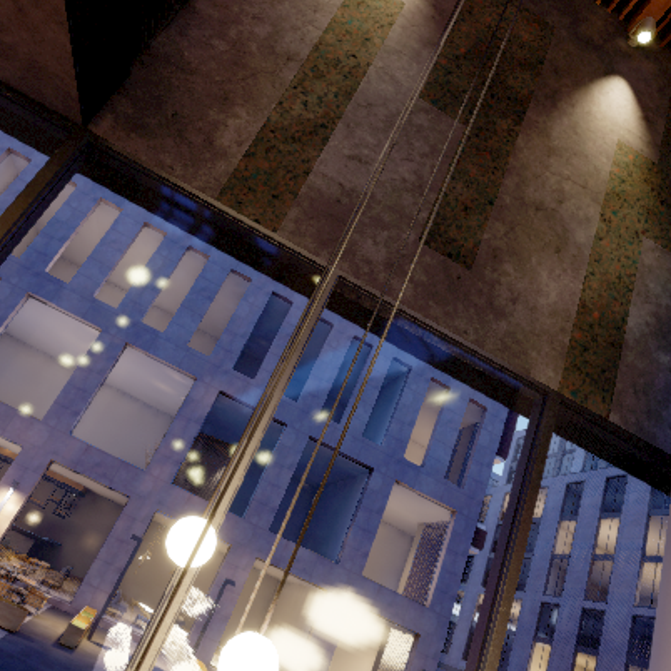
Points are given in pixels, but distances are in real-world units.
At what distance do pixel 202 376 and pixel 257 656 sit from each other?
19.7 meters

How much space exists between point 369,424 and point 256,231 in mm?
22220

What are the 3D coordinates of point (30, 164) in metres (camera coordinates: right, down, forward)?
(-12.33, -6.84, 21.46)

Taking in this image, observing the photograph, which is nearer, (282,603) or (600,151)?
(600,151)

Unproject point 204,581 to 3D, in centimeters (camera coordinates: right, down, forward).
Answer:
(-643, 1206, 2506)

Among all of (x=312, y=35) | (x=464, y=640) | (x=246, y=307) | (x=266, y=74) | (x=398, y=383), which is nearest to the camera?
(x=266, y=74)

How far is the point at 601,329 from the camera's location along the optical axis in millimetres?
4671

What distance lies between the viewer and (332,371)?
22.6 metres

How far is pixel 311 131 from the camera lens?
441 cm

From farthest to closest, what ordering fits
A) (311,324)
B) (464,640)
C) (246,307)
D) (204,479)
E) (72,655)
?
(464,640), (204,479), (246,307), (72,655), (311,324)

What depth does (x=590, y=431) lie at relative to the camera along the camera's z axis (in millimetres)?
4598

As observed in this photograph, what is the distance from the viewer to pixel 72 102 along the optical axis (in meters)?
3.58

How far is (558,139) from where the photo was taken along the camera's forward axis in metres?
5.37

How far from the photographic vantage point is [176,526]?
2.02m

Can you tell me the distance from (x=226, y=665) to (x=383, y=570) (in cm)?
2913

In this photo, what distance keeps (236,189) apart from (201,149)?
0.40 metres

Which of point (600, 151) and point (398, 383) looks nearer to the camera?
point (600, 151)

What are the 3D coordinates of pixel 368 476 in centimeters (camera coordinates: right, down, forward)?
(129, 585, 2169)

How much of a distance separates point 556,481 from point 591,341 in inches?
1745

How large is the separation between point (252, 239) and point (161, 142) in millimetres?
945

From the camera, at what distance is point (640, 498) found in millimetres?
35706

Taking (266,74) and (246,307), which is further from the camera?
(246,307)

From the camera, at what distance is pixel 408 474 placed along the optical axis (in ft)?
72.1
